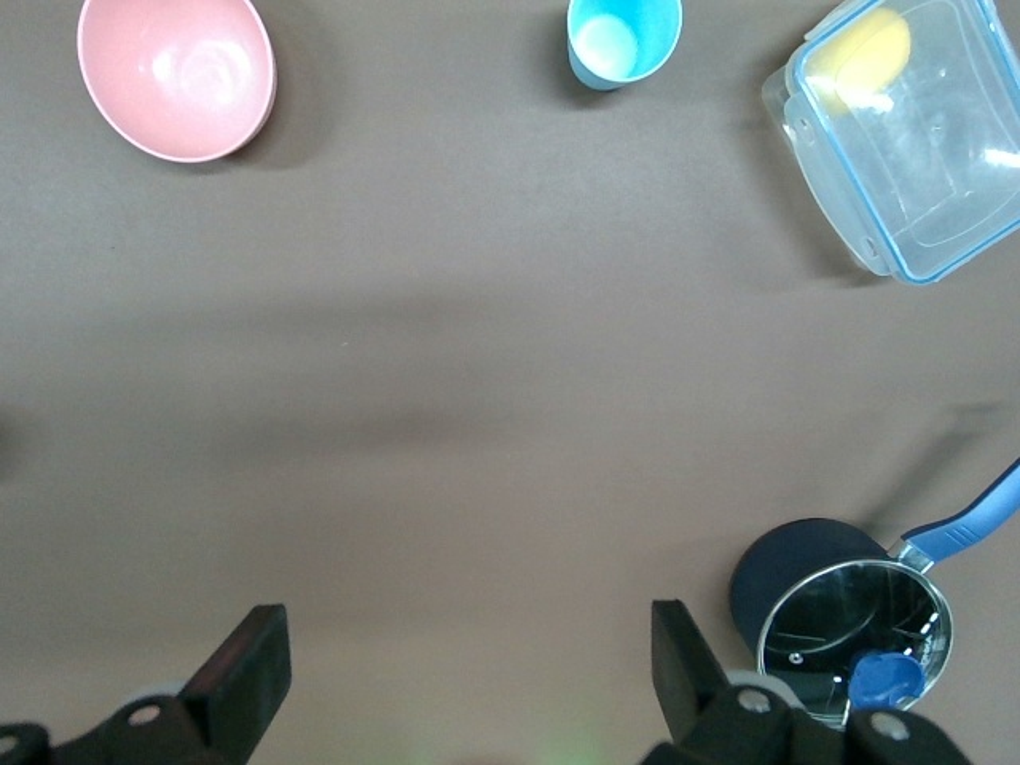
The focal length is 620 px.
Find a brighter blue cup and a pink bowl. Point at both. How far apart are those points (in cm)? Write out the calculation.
Brighter blue cup: pixel (622, 40), depth: about 47.2 cm
Pink bowl: pixel (179, 72), depth: about 46.5 cm
Difference across the image: about 33.9 cm
Depth difference = 47.2 - 46.5 = 0.7 cm
Total distance = sqrt(difference across the image^2 + depth difference^2) = sqrt(33.9^2 + 0.7^2) = 33.9 cm
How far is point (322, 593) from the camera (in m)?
0.602
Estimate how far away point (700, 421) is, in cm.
56.1
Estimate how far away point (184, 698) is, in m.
0.113
